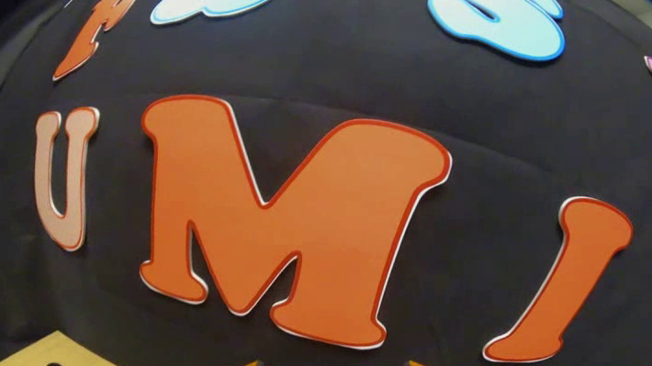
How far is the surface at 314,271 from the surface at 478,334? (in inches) Around 8.9 inches.
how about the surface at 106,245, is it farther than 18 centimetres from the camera yes
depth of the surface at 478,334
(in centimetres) That's 28.2 centimetres.
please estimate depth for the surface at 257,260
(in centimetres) That's 30.6 centimetres.
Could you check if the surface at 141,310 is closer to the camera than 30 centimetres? no
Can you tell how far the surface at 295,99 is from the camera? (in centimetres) Around 29.2 centimetres.
